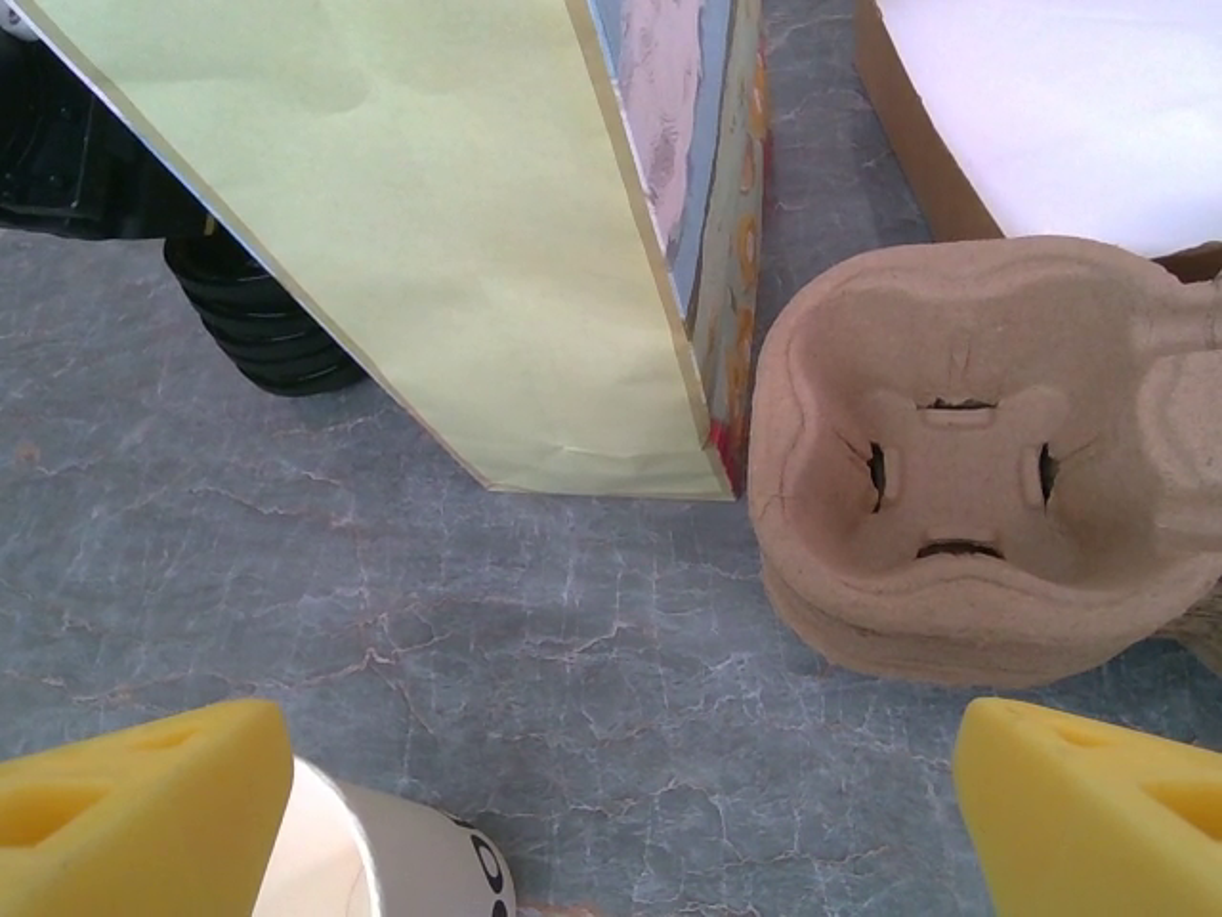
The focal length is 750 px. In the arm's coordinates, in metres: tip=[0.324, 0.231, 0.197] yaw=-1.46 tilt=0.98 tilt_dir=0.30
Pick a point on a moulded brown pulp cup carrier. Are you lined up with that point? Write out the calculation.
Moulded brown pulp cup carrier: pixel (974, 497)
Spot straight below the gripper: (769, 812)
Error right in the image ≈ 0.071 m
Error up in the image ≈ 0.076 m
Image right, in the arm's axes = (cos(yaw), sin(yaw)) = (cos(-1.46), sin(-1.46)) = (0.111, -0.994)
Image up, in the arm's axes = (-sin(yaw), cos(yaw)) = (0.994, 0.111)
Move = error right × image right + error up × image up = 0.071 × (0.111, -0.994) + 0.076 × (0.994, 0.111) = (0.083, -0.062) m
Goal = tip + move = (0.324, 0.231) + (0.083, -0.062) = (0.407, 0.169) m
Length of the move = √(0.083² + (-0.062)²) = 0.104 m
Lined up (within 0.02 m)? 0.104 ≥ 0.02, so no
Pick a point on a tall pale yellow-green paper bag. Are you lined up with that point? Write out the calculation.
Tall pale yellow-green paper bag: pixel (421, 211)
Spot straight below the gripper: (769, 812)
Error right in the image ≈ -0.053 m
Error up in the image ≈ 0.121 m
Image right, in the arm's axes = (cos(yaw), sin(yaw)) = (cos(-1.46), sin(-1.46)) = (0.111, -0.994)
Image up, in the arm's axes = (-sin(yaw), cos(yaw)) = (0.994, 0.111)
Move = error right × image right + error up × image up = -0.053 × (0.111, -0.994) + 0.121 × (0.994, 0.111) = (0.114, 0.066) m
Goal = tip + move = (0.324, 0.231) + (0.114, 0.066) = (0.438, 0.297) m
Length of the move = √(0.114² + 0.066²) = 0.132 m
Lined up (within 0.02 m)? 0.132 ≥ 0.02, so no
